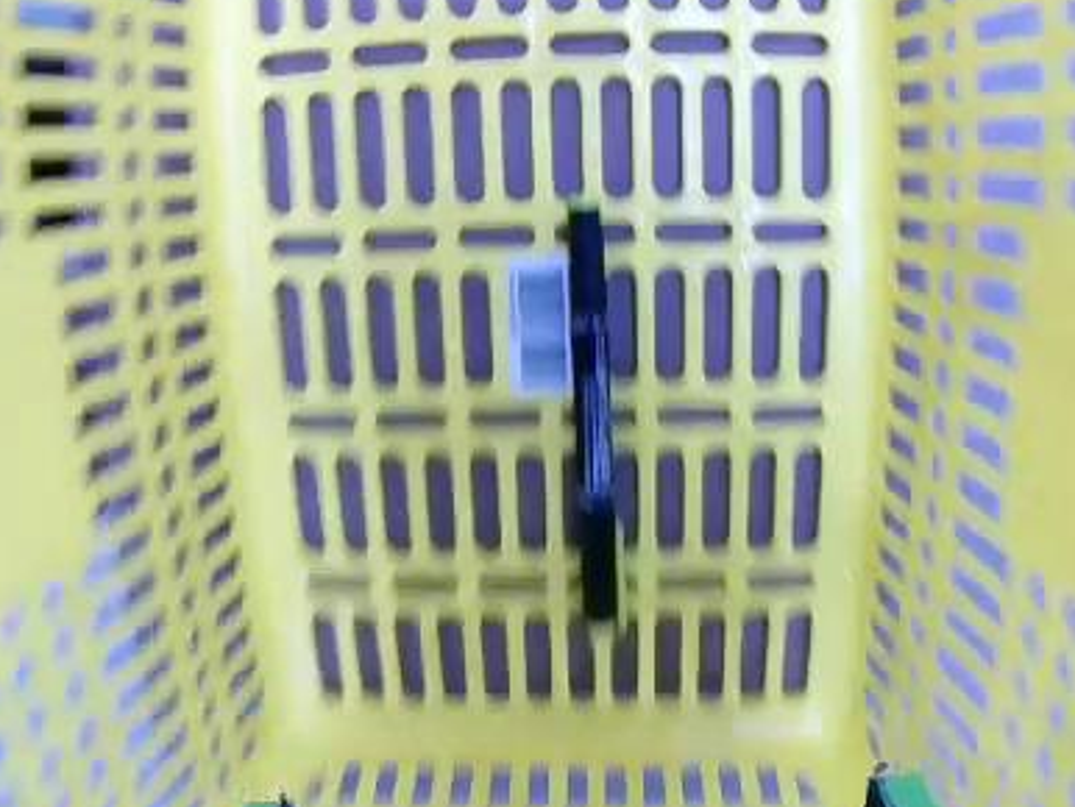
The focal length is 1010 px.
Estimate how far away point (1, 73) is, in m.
0.173
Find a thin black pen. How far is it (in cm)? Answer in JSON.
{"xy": [589, 424], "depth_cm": 28.0}
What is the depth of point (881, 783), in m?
0.137
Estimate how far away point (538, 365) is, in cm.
28.7
